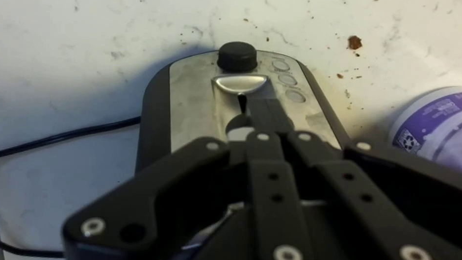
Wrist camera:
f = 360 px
**Question:** Work out how far the round black knob near (238, 56) is from the camera's viewpoint.
**Answer:** 25.3 centimeters

**Question:** Give your best guess for how wide the round black knob near (238, 56) is.
**Answer:** 2.8 centimeters

